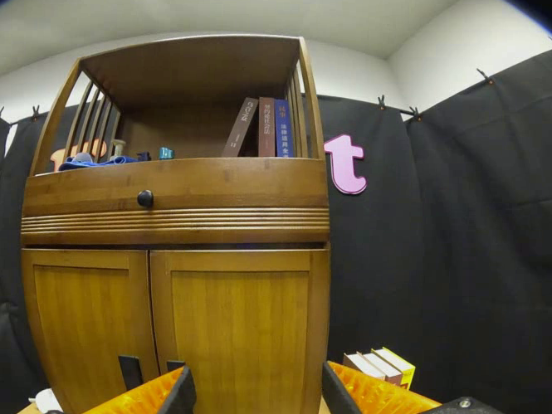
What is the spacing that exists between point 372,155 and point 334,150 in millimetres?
201

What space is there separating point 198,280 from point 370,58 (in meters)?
2.649

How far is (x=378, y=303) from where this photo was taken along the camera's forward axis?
96.2 cm

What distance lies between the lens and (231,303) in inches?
14.70

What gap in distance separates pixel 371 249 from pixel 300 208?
2.328ft

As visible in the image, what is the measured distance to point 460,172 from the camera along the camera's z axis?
968 millimetres

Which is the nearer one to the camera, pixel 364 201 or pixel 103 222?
pixel 103 222

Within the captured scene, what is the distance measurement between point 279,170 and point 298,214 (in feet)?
0.293

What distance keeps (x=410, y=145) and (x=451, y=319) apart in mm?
952

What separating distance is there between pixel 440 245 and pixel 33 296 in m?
1.369

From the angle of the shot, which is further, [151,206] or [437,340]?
[437,340]

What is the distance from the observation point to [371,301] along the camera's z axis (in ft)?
3.149

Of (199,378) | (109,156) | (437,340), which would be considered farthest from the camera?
(437,340)

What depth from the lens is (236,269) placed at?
0.382 metres

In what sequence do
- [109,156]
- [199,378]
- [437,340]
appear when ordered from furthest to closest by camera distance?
[437,340]
[109,156]
[199,378]

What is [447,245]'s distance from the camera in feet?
3.183

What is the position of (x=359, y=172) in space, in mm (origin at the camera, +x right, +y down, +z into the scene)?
(357, -173, 1098)

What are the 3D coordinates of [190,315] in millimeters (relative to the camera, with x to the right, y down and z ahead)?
(-131, 189, 361)

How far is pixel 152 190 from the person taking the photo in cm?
39.4

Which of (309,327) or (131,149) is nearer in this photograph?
(309,327)

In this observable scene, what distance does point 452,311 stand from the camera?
2.786 ft

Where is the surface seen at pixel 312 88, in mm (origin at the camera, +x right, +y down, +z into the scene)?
(83, -293, 517)

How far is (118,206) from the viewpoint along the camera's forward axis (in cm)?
37.7
